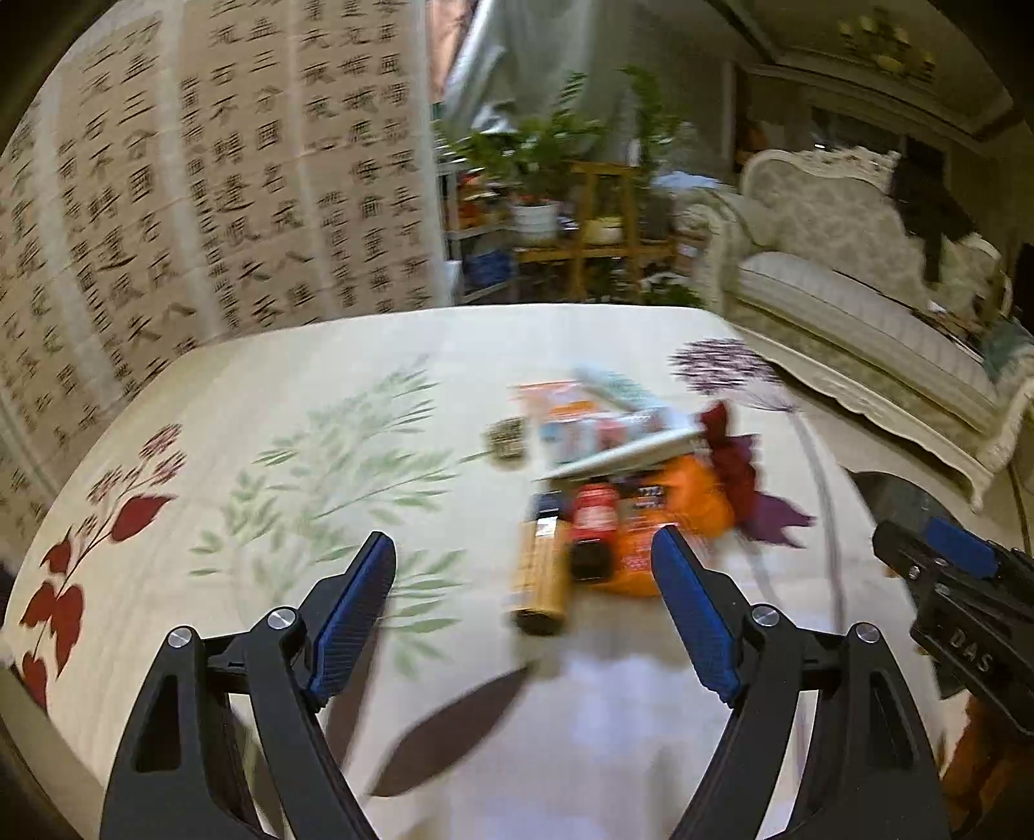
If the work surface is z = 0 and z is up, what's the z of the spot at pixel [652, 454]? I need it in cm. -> The spot at pixel [652, 454] is 3.5 centimeters above the work surface.
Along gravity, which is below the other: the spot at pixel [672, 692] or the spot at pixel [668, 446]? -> Of the spot at pixel [672, 692] and the spot at pixel [668, 446], the spot at pixel [672, 692] is lower.
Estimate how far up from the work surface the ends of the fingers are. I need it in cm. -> The tool tip's height over the work surface is 6.1 centimeters.
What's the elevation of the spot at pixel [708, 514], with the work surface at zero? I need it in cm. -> Measured up from the work surface, the spot at pixel [708, 514] is at 3.9 centimeters.
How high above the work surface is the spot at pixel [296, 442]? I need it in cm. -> Relative to the work surface, the height of the spot at pixel [296, 442] is 0.0 centimeters.
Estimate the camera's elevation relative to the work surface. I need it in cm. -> The camera is 17.2 centimeters above the work surface.
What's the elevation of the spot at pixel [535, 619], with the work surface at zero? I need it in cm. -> Measured up from the work surface, the spot at pixel [535, 619] is at 1.6 centimeters.
